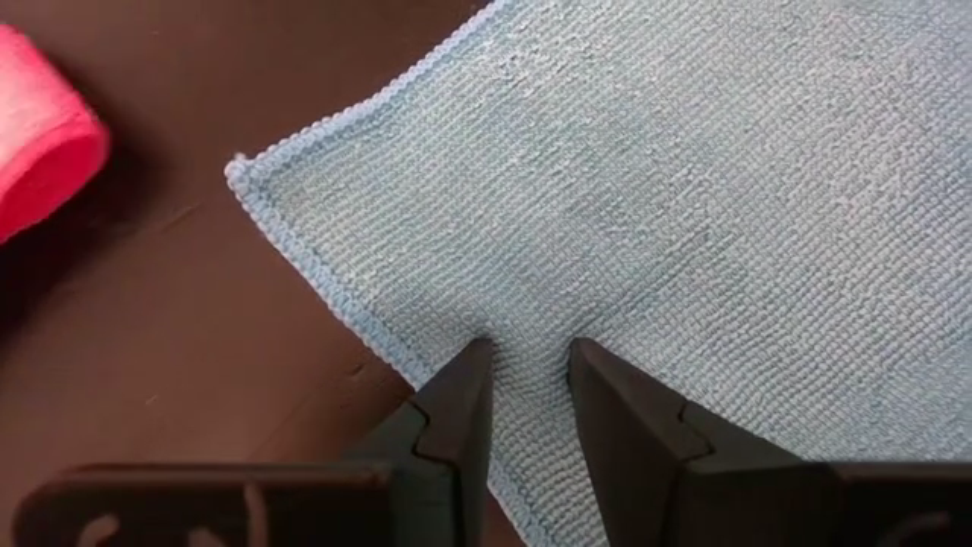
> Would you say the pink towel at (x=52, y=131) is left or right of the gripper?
Left
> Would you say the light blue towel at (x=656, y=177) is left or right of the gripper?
Right
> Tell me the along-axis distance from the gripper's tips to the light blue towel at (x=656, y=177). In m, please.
0.018m
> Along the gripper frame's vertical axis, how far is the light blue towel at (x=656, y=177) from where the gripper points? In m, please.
Up by 0.039m
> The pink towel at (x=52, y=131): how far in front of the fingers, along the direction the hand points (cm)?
1.1cm
